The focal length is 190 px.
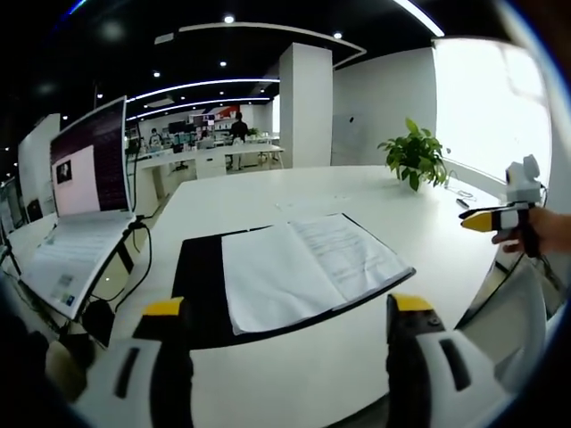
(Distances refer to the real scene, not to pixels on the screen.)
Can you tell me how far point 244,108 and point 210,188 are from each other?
640.0 cm

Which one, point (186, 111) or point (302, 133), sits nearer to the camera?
point (302, 133)

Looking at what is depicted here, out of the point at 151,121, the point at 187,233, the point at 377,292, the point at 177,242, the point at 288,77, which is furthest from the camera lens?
the point at 151,121

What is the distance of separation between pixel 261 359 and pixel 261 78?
5612mm

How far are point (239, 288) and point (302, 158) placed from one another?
285.1 centimetres

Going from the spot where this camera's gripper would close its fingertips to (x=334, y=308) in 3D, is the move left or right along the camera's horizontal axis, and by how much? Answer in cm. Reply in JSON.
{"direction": "right", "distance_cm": 7.1}

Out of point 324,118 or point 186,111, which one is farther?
point 186,111

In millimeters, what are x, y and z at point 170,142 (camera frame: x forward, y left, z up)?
(4519, 3470, 2141)

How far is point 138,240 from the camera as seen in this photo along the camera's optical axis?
1663 millimetres

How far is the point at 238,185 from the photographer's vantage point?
35.29 inches

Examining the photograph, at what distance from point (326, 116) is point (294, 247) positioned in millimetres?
2984

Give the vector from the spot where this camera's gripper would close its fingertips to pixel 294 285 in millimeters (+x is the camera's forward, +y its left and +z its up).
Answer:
(202, -10, -69)

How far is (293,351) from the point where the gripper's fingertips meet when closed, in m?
0.161

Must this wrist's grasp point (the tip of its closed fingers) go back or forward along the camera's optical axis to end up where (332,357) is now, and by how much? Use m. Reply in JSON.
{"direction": "forward", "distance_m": 0.082}

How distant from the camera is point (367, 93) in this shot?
2648 millimetres

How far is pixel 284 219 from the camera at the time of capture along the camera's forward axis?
0.560 m

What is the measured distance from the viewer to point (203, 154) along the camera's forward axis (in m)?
2.238

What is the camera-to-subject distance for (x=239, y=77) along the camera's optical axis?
4.038m

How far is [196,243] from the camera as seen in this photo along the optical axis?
445mm

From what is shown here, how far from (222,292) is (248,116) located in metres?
7.028

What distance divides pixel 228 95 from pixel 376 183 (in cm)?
665.0

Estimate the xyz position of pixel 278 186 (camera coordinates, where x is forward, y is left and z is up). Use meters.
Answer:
(0.860, 0.040, 0.126)

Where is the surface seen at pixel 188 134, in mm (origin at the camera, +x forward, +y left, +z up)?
(4406, 2768, 2241)

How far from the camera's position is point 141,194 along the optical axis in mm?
1909

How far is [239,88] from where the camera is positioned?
5334mm

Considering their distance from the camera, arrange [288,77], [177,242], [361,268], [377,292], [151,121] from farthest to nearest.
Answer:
[151,121]
[288,77]
[177,242]
[361,268]
[377,292]

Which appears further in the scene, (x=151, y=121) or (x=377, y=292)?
(x=151, y=121)
